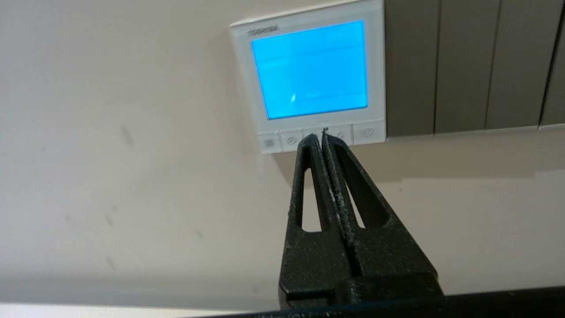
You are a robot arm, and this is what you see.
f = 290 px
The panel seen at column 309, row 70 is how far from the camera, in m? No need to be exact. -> Looks like 0.16 m.
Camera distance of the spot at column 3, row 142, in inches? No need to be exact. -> I'd estimate 9 in.
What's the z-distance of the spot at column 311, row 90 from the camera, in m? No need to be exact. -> Depth: 0.17 m.
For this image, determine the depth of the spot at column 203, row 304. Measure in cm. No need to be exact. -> 31 cm from the camera.
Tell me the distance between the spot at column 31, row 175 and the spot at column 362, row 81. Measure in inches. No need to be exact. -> Around 11 in.
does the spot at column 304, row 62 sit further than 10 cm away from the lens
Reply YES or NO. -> YES
